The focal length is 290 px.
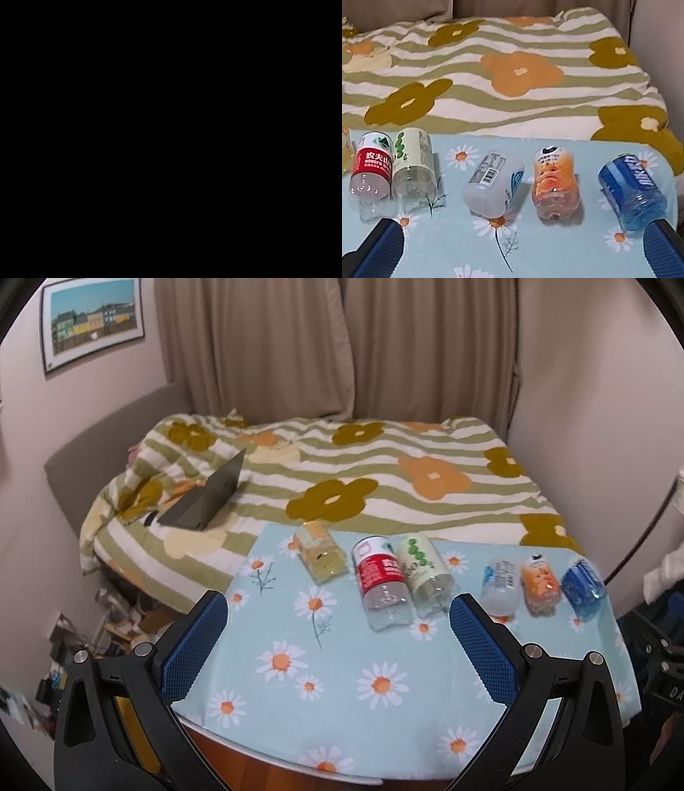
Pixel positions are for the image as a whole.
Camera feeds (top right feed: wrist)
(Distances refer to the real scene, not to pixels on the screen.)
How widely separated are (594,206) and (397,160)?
281mm

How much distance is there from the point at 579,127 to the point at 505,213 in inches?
13.06

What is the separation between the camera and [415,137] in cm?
40.6

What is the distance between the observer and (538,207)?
13.48 inches

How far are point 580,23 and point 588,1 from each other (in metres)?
0.356

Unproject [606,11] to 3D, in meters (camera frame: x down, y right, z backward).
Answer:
(-0.722, 0.523, -1.429)

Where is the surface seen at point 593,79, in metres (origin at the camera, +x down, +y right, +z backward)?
(-0.202, 0.272, -0.928)

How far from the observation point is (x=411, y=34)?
1.281 metres

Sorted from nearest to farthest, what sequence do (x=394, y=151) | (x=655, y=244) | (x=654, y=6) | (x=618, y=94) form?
1. (x=655, y=244)
2. (x=394, y=151)
3. (x=618, y=94)
4. (x=654, y=6)

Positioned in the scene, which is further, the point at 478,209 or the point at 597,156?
the point at 597,156

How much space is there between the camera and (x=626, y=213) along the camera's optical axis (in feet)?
1.051

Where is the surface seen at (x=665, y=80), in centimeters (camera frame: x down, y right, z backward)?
(-24.5, 63.2, -103.8)

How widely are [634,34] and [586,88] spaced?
74.4 centimetres

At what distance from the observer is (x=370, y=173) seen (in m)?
0.357

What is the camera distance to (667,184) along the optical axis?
36.0cm

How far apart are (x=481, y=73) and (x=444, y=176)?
58.6cm

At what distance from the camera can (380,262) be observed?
87mm

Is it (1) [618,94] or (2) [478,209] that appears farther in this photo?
(1) [618,94]

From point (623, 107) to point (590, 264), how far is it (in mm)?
466

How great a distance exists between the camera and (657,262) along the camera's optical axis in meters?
0.091

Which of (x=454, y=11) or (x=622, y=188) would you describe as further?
(x=454, y=11)

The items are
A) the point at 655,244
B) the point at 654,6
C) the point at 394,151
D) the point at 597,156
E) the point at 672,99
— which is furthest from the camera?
the point at 654,6

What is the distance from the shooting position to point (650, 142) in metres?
0.548
